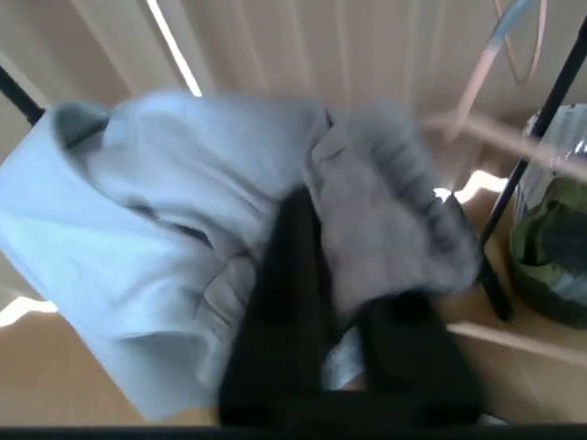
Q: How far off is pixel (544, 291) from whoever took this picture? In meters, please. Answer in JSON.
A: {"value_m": 0.940}
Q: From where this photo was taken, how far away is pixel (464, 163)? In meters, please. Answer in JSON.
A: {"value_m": 1.047}
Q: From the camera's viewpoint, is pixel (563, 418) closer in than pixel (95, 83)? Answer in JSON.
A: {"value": false}
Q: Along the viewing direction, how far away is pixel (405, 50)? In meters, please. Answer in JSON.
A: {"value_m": 0.691}
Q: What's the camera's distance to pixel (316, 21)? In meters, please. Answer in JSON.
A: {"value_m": 0.607}
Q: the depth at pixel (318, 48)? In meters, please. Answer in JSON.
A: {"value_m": 0.654}
